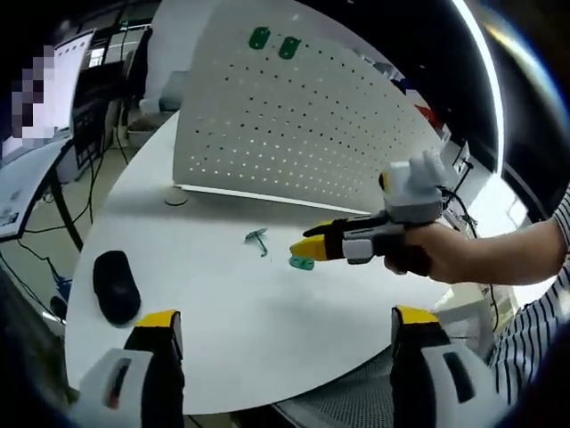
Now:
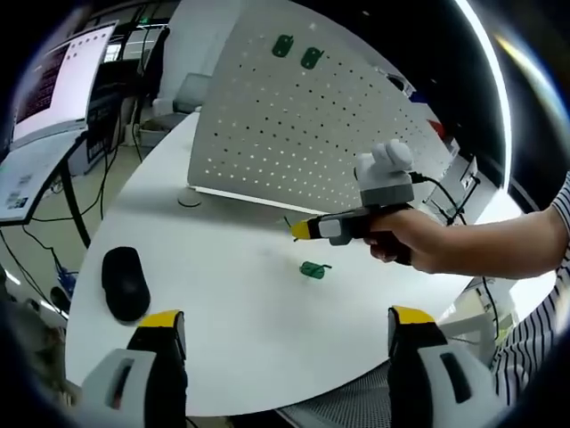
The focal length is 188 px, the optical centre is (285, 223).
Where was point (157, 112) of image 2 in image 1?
[143, 113]
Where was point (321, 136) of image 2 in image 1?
[304, 126]
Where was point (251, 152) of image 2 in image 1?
[234, 147]
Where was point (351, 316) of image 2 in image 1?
[344, 307]
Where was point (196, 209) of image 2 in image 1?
[183, 208]
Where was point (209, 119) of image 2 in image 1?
[189, 117]
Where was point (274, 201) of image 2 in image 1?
[261, 194]
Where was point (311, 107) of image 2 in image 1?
[292, 97]
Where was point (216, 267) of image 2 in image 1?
[204, 264]
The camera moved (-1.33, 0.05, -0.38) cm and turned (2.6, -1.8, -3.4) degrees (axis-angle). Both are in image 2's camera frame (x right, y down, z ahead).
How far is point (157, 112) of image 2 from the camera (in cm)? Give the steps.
Same point in image 1: (143, 113)
Lens distortion: too large to triangulate
Depth by eye ≈ 138.4 cm
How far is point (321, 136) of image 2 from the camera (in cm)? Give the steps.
Same point in image 1: (304, 126)
Lens distortion: too large to triangulate
Depth by eye ≈ 33.7 cm
